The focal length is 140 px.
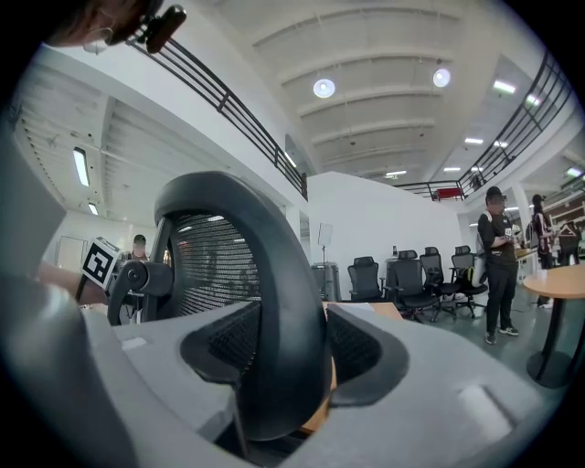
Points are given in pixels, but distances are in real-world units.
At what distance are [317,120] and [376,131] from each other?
254.2 centimetres

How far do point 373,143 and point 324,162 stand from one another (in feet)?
8.495

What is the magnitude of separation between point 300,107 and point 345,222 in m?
4.356

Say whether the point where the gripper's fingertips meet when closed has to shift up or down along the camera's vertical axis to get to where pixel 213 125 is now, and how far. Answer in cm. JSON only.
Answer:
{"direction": "up", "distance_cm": 124.0}

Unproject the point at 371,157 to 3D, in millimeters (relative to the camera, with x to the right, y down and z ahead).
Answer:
(3937, -3966, 6062)

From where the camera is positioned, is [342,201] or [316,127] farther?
[316,127]

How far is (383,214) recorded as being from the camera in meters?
3.067

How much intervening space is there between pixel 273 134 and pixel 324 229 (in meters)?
2.598

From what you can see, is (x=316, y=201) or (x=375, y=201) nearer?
(x=375, y=201)

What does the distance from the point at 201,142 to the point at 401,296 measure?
334.3 centimetres

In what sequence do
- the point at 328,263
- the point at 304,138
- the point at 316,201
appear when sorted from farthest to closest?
the point at 304,138, the point at 316,201, the point at 328,263

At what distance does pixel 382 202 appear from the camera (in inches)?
122.43

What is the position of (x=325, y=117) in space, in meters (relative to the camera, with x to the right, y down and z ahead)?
(1.157, -4.418, 4.231)

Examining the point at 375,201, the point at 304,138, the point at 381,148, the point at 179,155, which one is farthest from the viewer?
the point at 381,148

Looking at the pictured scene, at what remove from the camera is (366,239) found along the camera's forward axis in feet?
10.378

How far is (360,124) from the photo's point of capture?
437.6cm

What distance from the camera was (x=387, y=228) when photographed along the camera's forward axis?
2998 mm

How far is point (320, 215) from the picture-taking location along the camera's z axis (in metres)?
3.720

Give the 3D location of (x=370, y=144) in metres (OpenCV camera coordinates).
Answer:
(3.489, -4.150, 5.269)

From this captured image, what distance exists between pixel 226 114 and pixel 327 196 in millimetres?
2999

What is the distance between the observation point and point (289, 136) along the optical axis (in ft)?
13.729

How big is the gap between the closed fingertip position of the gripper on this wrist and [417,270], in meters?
2.785

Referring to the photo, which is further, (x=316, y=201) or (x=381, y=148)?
(x=381, y=148)

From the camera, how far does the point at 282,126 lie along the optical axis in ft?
10.979

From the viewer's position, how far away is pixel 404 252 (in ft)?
6.545

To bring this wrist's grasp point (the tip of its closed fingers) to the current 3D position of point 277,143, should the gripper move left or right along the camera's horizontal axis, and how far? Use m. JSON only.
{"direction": "left", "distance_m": 0.434}

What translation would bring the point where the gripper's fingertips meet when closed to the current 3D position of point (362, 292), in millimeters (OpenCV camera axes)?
(1093, 877, 1906)
